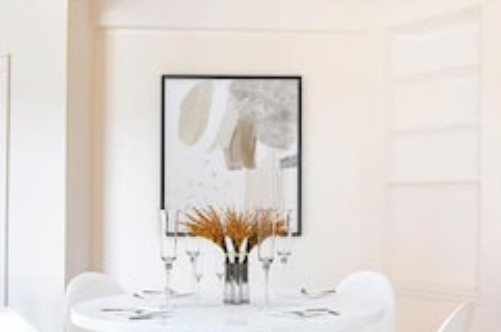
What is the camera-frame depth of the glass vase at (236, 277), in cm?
281.2
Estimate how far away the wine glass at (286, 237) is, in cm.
424.6
